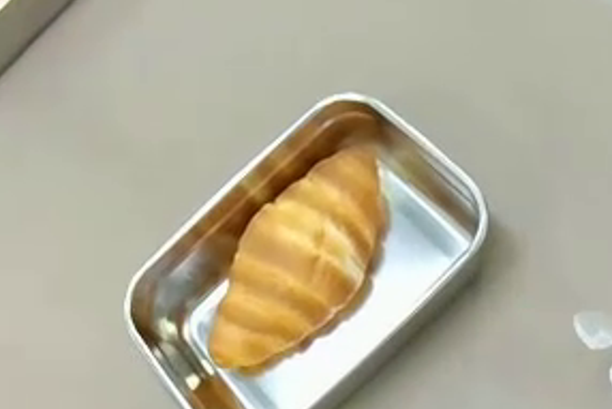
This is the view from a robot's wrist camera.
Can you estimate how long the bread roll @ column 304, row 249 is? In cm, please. About 12.9cm
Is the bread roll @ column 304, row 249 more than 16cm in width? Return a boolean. False
